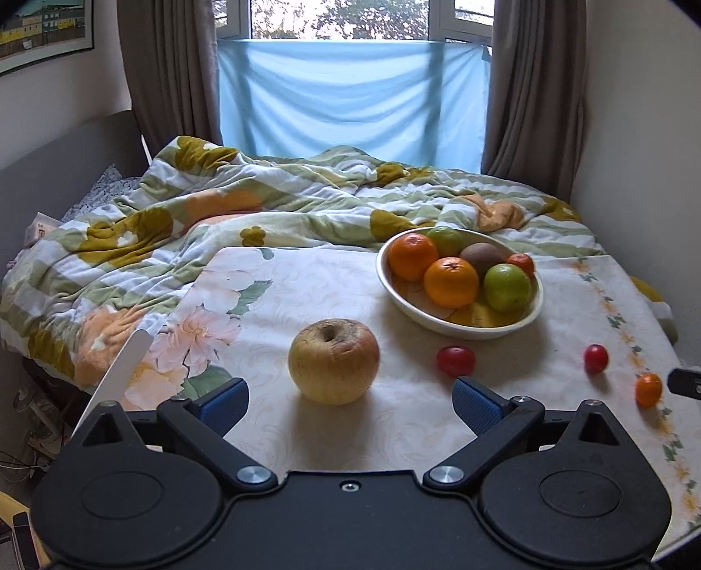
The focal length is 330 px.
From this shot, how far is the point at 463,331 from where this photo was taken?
0.906ft

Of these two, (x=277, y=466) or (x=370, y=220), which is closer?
(x=277, y=466)

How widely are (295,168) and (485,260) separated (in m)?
0.776

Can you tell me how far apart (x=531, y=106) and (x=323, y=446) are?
1.471m

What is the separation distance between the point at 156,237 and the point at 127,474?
3.169 feet

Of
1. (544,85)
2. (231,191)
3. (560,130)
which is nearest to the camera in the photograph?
(231,191)

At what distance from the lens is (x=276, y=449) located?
0.746 feet

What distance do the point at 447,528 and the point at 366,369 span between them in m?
0.187

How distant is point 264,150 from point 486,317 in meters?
1.498

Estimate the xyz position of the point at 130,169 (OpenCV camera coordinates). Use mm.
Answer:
(-1026, -639, 1174)

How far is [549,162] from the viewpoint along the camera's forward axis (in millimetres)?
1184

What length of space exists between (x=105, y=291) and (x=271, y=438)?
0.699m

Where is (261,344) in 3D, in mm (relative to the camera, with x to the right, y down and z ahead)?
(-86, 37, 307)

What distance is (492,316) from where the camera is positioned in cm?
32.8

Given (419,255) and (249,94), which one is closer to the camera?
(419,255)

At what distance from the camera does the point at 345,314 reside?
0.340 metres

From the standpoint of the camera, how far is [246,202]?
34.50 inches

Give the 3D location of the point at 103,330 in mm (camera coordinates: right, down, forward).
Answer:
(-543, 53, 568)

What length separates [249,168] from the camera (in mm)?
887

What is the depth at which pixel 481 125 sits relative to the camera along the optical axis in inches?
51.32

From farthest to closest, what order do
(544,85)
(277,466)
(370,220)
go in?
(544,85), (370,220), (277,466)

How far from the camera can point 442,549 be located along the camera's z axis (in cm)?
4.2
